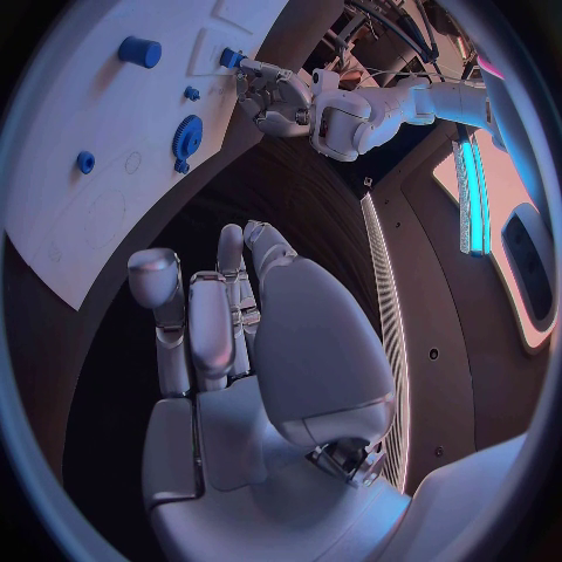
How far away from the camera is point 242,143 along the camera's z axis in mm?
482

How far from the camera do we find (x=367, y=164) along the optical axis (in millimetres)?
2342

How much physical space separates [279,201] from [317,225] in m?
0.389

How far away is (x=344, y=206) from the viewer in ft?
6.293

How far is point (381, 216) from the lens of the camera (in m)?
2.072

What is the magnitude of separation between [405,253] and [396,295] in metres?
0.459

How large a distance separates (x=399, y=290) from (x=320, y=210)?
3.545ft

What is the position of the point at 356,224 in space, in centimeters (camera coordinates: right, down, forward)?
(108.8, -61.7, 194.2)

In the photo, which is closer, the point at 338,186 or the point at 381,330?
the point at 381,330

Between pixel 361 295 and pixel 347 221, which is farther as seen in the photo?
pixel 347 221

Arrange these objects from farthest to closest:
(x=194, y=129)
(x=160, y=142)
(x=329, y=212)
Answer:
(x=329, y=212), (x=194, y=129), (x=160, y=142)

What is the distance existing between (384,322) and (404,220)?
118.4 cm

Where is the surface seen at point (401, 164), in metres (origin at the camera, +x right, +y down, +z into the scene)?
(2.257, -1.690, 2.045)

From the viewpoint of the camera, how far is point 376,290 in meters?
1.581

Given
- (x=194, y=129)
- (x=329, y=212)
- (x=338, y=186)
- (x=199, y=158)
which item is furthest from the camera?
(x=338, y=186)

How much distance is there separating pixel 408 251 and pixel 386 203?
38.42 inches

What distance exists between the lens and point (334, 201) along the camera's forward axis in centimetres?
172.6

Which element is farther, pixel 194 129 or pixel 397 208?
pixel 397 208

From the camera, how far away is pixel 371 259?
72.54 inches

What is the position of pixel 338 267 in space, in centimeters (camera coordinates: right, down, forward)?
(50.6, -8.6, 122.3)

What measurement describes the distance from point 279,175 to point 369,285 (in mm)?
1250

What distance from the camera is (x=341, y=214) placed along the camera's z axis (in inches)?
67.12

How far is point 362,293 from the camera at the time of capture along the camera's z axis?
1.330 m
